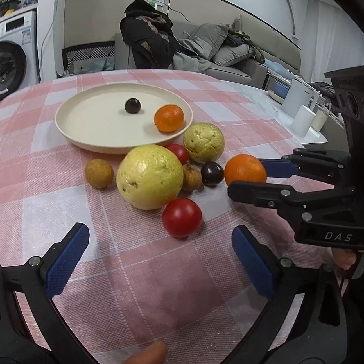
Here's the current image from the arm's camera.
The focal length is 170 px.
| the dark plum located at 211,173 distance to camera | 17 centimetres. |
| the tomato located at 182,217 observed depth | 12 centimetres. |
| the tomato located at 182,217 span across | 3 centimetres. |
